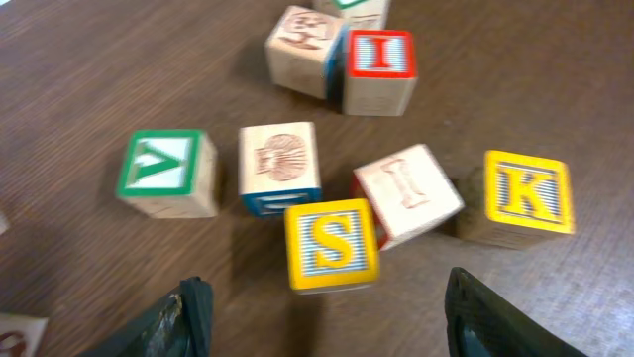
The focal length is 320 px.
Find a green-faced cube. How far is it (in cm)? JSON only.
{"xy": [168, 179], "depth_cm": 12.7}
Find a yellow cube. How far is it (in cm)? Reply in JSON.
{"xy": [331, 239], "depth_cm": 11.5}
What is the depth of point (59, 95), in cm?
18.2
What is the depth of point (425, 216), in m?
0.12
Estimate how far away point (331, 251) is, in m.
0.11
